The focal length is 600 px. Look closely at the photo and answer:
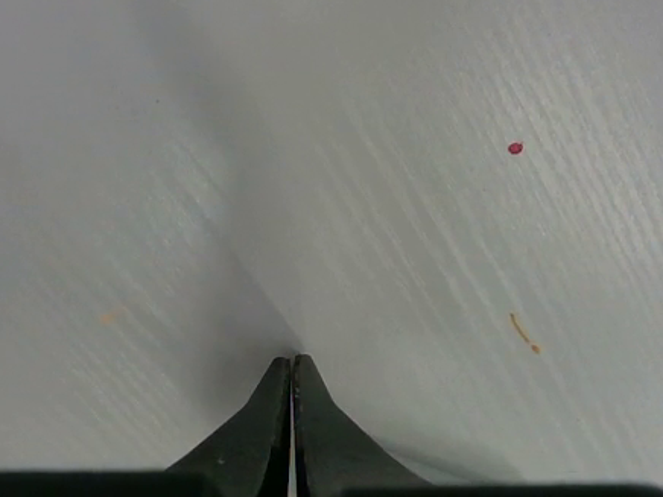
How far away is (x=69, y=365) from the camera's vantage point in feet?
0.491

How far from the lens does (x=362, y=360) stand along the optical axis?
5.88 inches

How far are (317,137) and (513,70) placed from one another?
0.042 meters

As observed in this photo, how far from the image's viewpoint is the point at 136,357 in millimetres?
149

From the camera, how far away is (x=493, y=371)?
0.494 feet

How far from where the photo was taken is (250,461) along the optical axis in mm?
80

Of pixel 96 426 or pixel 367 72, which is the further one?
pixel 96 426

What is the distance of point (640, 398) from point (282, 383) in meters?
0.096

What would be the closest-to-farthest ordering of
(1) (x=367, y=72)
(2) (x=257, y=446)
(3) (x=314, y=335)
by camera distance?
(2) (x=257, y=446), (1) (x=367, y=72), (3) (x=314, y=335)

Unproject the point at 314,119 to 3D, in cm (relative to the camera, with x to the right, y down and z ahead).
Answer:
(-0.4, -2.7, 13.0)

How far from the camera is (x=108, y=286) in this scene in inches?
5.60

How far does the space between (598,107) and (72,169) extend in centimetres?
11.5

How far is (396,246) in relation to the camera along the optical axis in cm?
13.9

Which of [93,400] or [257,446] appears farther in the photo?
[93,400]

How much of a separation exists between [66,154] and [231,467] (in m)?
0.087

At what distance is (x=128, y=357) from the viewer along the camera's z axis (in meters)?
0.149

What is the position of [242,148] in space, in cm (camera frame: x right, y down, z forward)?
(-2.0, -2.2, 13.2)

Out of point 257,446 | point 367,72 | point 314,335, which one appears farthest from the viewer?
point 314,335

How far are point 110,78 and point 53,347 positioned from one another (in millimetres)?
70

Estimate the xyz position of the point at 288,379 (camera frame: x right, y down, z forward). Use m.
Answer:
(-0.009, 0.028, 0.125)

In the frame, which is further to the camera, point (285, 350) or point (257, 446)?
point (285, 350)

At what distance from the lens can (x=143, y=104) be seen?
0.421 ft
